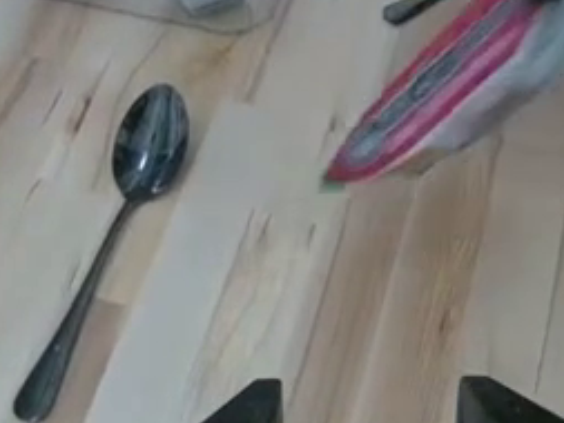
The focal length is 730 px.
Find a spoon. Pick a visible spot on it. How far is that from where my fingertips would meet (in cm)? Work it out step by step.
Where the fingertips would meet: pixel (381, 411), depth: about 11.0 cm
Spoon: pixel (108, 232), depth: about 41.6 cm
Forward = object depth - fingertip depth = 41.6 - 11.0 = 30.6 cm
Right of the fingertips: about -12.9 cm
Down from the fingertips: about -4.9 cm
Straight-line distance = sqrt(forward^2 + right^2 + down^2) = sqrt(30.6^2 + (-12.9)^2 + (-4.9)^2) = 33.6 cm
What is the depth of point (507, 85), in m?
0.268
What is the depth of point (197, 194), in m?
0.426
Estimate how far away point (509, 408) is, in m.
0.093
